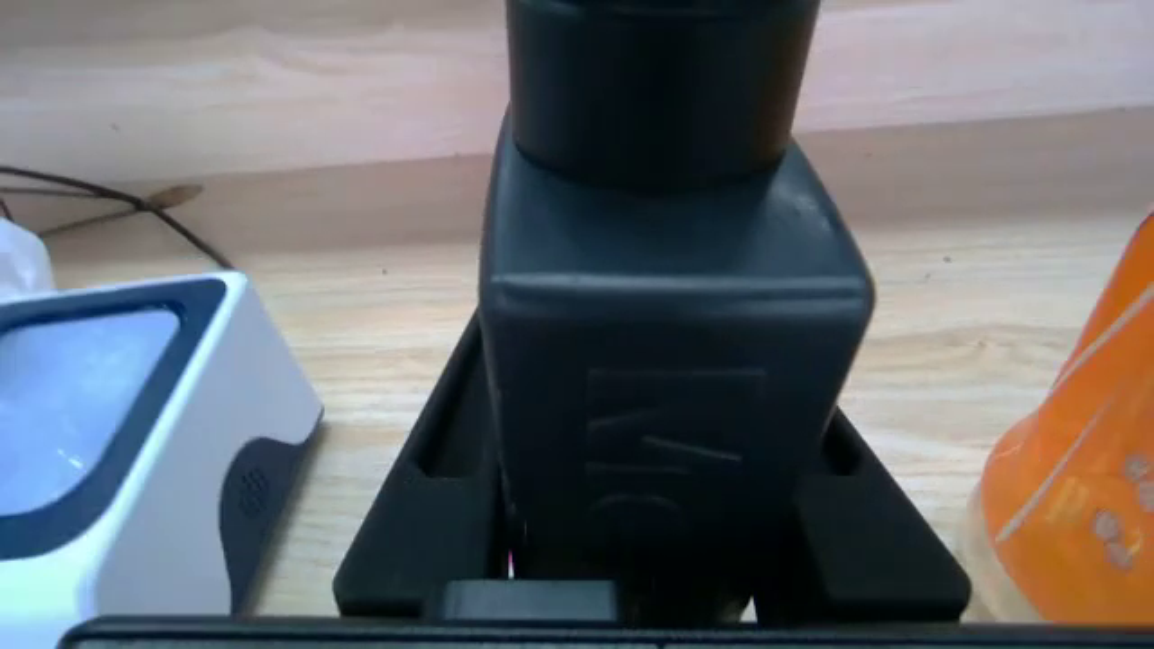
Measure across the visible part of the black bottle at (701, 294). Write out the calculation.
Actual size ~ 3.6 cm
Edges: (480, 294), (871, 294)
Apparent size = 871 - 480 = 391 px
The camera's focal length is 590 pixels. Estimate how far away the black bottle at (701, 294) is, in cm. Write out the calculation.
Distance from the camera = focal length * actual size / apparent size = 590 * 3.6 / 391 = 5.4 cm
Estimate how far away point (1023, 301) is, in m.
0.239
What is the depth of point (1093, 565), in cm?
11.5
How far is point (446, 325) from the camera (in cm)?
27.4
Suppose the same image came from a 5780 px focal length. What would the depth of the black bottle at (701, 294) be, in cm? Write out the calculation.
Distance from the camera = focal length * actual size / apparent size = 5780 * 3.6 / 391 = 53.2 cm
